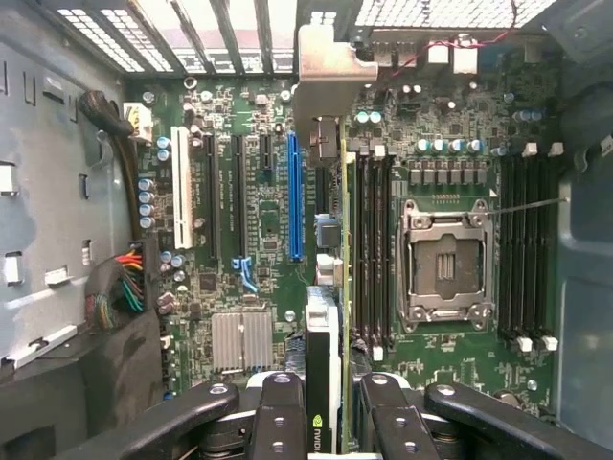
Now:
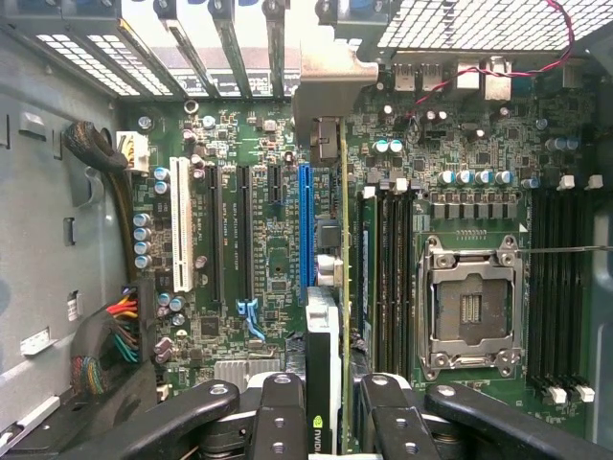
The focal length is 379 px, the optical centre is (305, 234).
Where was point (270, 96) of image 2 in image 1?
[261, 73]
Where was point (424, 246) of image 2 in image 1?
[402, 209]
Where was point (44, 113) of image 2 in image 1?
[62, 80]
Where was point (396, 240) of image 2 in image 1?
[376, 203]
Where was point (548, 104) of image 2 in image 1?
[515, 80]
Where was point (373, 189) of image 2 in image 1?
[353, 155]
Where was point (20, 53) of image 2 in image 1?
[43, 26]
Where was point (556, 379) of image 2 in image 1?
[523, 331]
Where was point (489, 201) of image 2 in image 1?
[462, 168]
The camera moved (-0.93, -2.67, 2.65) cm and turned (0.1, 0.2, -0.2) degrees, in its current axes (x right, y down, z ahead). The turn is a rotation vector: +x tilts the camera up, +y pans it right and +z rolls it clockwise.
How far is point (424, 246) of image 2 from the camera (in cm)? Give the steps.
Match in image 1: (402, 209)
Lens distortion: small
With the camera's turn undone = (402, 209) rotated by (-0.1, -0.2, 0.2) degrees = (401, 210)
Parallax in y = 210 - 246 = -36 px
Pixels from centre = 210 - 234 = -24 px
Depth = (focal length * move down - pixels from centre * move ahead) / parallax = (379 * (-2.67) - (-24) * 2.65) / (-36) = (-1011.93 - (-63.6)) / (-36) = -948.33 / (-36) = 26.3 cm
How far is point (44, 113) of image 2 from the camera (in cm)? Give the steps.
Match in image 1: (62, 80)
Lens distortion: small
With the camera's turn undone = (62, 80) rotated by (-0.1, -0.2, 0.2) degrees = (61, 80)
Parallax in y = 80 - 113 = -33 px
Pixels from centre = 80 - 234 = -154 px
Depth = (focal length * move down - pixels from centre * move ahead) / parallax = (379 * (-2.67) - (-154) * 2.65) / (-33) = (-1011.93 - (-408.1)) / (-33) = -603.83 / (-33) = 18.3 cm
